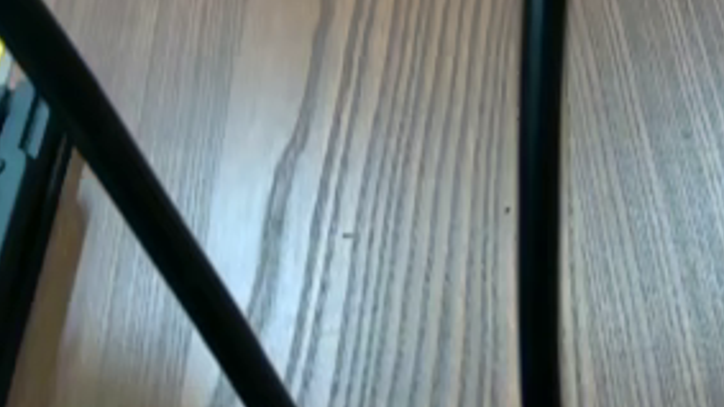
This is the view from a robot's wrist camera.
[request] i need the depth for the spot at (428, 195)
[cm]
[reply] 31.6 centimetres.
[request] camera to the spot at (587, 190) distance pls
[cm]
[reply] 29.1 centimetres.
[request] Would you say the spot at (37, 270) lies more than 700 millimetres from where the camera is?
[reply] No.
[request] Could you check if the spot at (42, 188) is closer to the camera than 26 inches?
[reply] Yes.
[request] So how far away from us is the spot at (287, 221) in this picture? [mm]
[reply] 335 millimetres.
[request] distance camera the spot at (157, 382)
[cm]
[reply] 32.2 centimetres.
